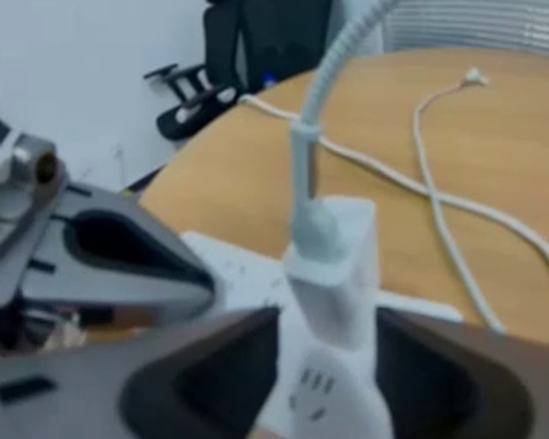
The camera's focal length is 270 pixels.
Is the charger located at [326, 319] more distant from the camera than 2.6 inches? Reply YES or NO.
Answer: YES
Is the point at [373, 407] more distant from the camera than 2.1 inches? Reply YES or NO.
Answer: YES
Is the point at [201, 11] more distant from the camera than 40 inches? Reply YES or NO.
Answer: YES
